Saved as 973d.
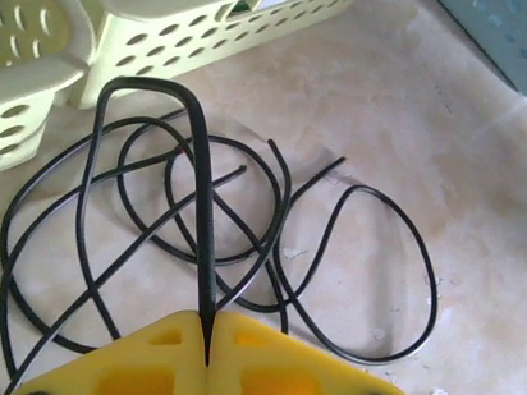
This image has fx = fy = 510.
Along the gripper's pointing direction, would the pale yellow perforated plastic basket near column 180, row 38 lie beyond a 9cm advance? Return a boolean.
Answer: true
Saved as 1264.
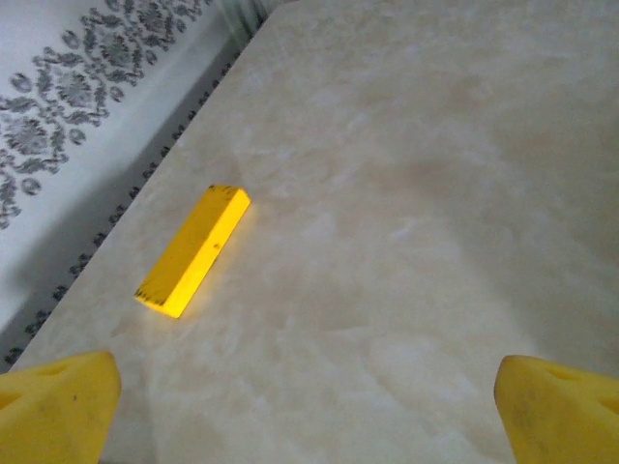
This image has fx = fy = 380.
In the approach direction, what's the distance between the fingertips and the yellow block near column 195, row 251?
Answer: approx. 13cm
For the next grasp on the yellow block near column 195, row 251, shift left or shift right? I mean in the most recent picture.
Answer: left
